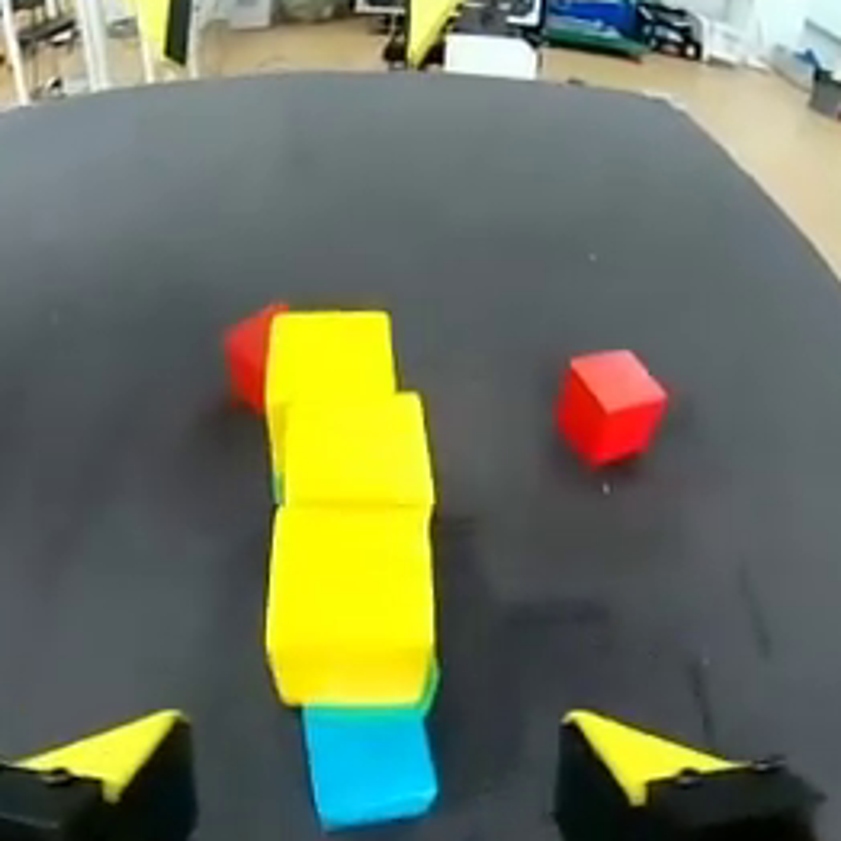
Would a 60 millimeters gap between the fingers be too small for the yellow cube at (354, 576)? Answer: nope
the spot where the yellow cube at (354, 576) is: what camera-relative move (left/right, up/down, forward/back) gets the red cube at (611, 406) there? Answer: left 87 millimeters, down 46 millimeters, back 113 millimeters
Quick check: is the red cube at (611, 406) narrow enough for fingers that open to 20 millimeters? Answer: nope
